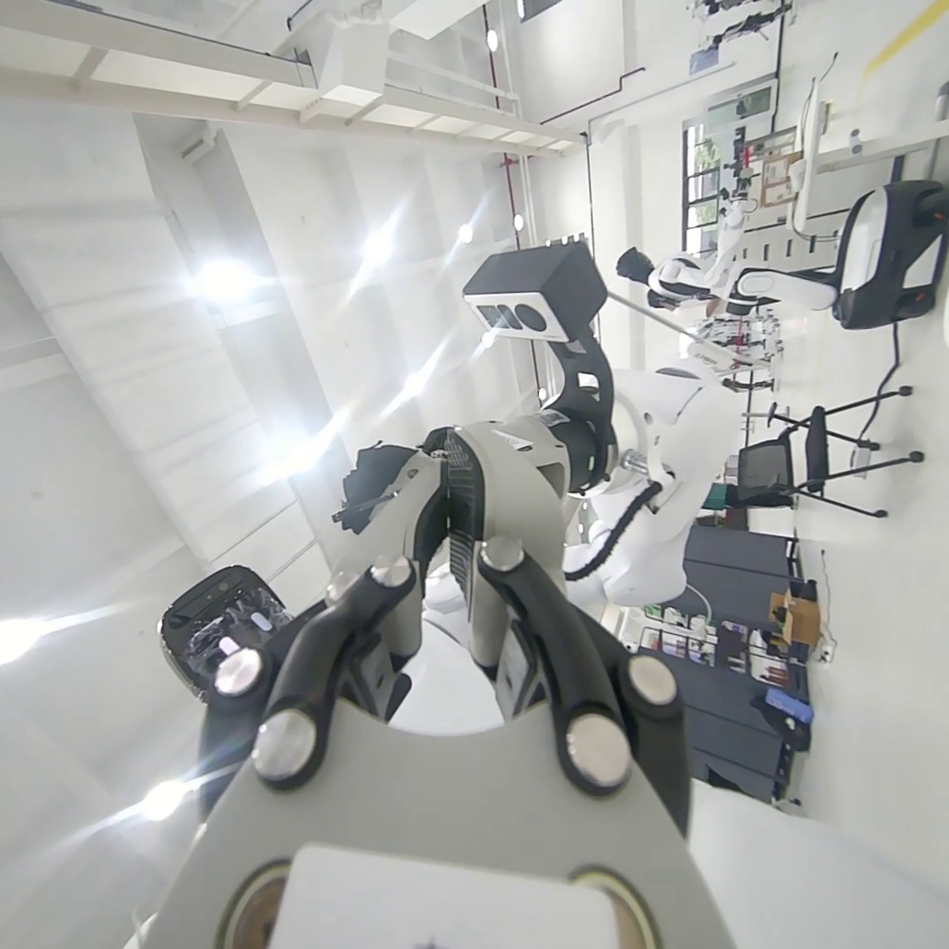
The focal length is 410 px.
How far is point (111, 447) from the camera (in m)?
2.793
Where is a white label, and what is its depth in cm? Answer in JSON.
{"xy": [355, 910], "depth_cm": 4.9}
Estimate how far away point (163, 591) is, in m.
3.103
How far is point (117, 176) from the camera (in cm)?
248.9
